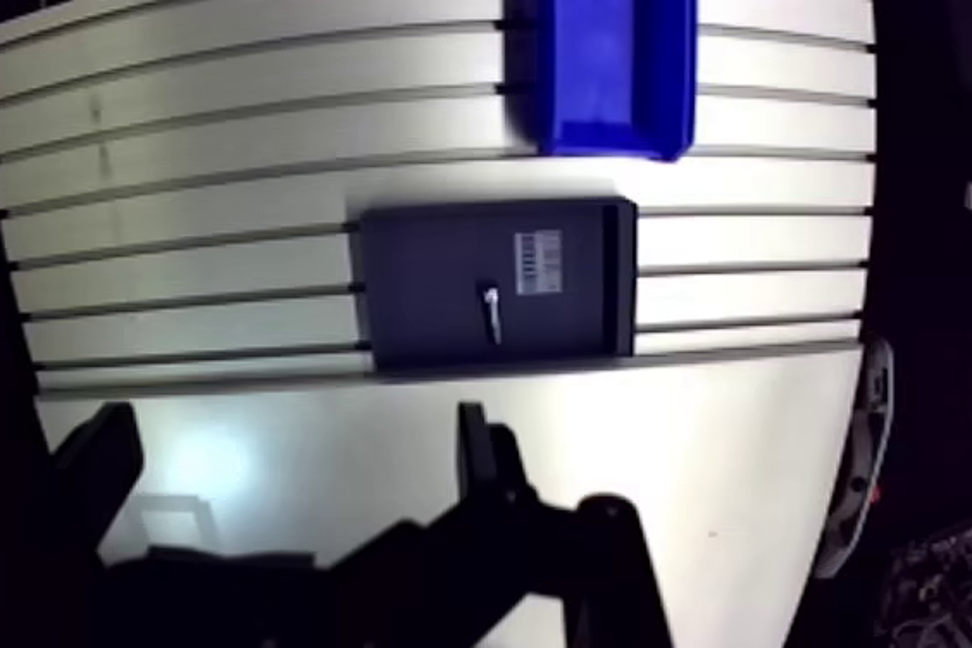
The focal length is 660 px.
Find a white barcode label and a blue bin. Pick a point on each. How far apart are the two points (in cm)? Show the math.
White barcode label: at (536, 243), depth: about 50.6 cm
Blue bin: at (617, 43), depth: about 45.4 cm
Gap in the image plane: about 16.5 cm
Depth gap = 50.6 - 45.4 = 5.2 cm
Straight-line distance = sqrt(gap in the image plane^2 + depth gap^2) = sqrt(16.5^2 + 5.2^2) = 17.3 cm
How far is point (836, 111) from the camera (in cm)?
45.7
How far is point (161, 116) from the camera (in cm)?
48.3
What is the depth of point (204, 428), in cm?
56.3
